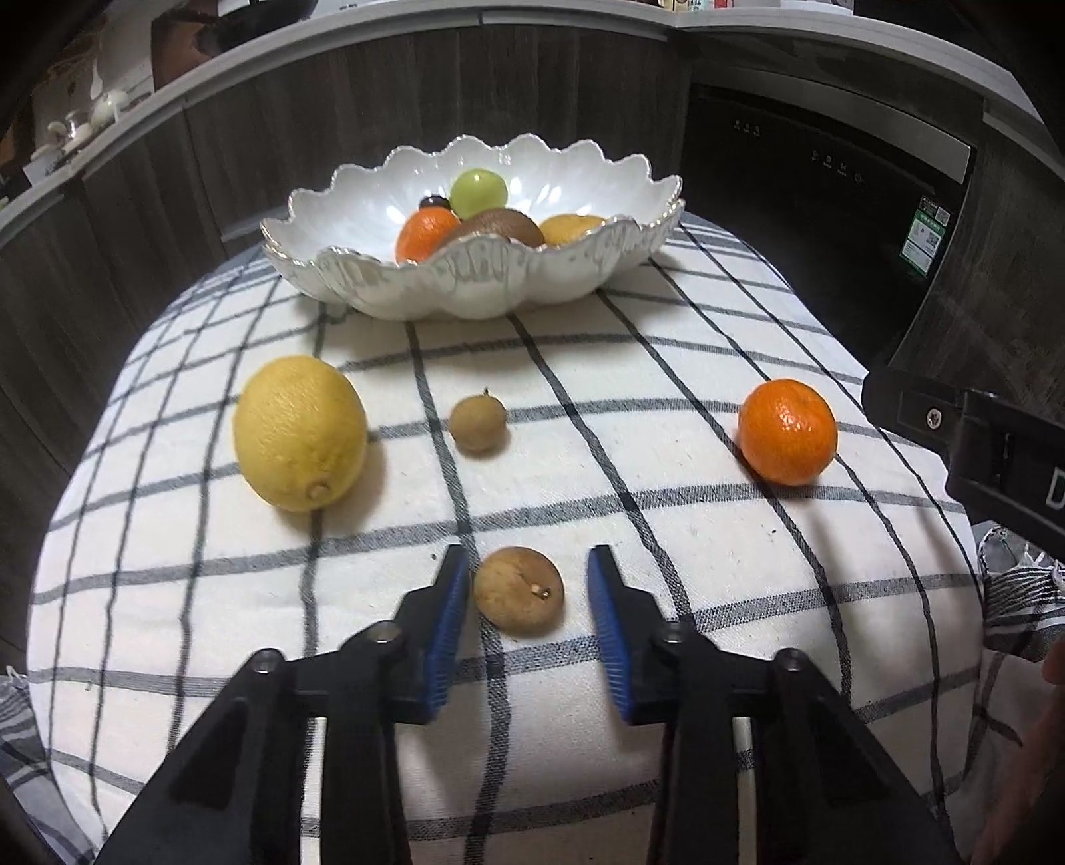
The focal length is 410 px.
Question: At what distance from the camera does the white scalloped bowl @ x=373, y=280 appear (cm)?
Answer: 15.9 cm

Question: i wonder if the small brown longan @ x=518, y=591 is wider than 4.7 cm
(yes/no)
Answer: no

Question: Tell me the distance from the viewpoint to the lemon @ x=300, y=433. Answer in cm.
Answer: 11.7 cm

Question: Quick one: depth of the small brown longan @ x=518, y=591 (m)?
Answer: 0.108 m

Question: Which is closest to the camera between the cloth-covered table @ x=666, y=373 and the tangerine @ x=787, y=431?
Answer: the tangerine

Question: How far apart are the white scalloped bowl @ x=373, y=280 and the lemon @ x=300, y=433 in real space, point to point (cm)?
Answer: 8.1 cm

